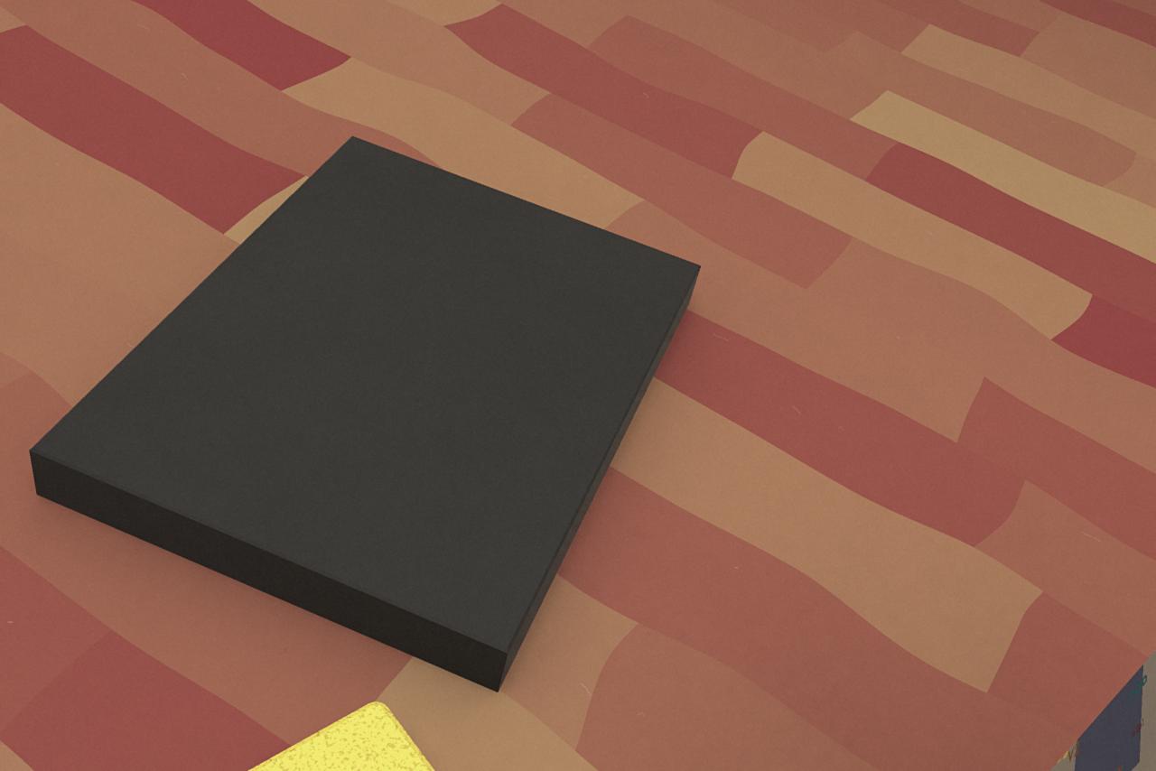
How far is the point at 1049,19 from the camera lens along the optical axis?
0.767m

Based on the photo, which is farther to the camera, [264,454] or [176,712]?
[264,454]

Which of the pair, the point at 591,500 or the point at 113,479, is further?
the point at 591,500

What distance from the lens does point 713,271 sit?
51.6cm

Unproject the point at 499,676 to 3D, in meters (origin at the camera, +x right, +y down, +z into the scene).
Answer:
(-0.022, 0.081, 0.347)

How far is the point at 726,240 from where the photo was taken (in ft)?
1.750

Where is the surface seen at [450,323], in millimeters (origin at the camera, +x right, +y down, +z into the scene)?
(-44, -21, 430)

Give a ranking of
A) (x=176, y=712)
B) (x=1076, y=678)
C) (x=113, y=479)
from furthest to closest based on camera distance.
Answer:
1. (x=1076, y=678)
2. (x=113, y=479)
3. (x=176, y=712)

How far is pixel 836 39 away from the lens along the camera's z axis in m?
0.692

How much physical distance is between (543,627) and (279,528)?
0.083m

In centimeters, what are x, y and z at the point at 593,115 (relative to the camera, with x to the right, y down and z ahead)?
(0.7, -12.8, 58.7)

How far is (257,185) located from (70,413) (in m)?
0.160

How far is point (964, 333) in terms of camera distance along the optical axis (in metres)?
0.517

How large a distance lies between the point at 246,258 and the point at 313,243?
0.025m

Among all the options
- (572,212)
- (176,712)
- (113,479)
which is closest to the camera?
(176,712)

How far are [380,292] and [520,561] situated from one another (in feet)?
0.404

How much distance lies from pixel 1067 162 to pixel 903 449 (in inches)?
10.32

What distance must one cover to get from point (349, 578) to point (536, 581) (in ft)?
0.173

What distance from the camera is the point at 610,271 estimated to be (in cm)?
46.8

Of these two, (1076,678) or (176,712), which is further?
(1076,678)

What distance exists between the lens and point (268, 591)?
361mm

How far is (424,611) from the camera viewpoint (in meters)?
0.342

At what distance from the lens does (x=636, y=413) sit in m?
0.446
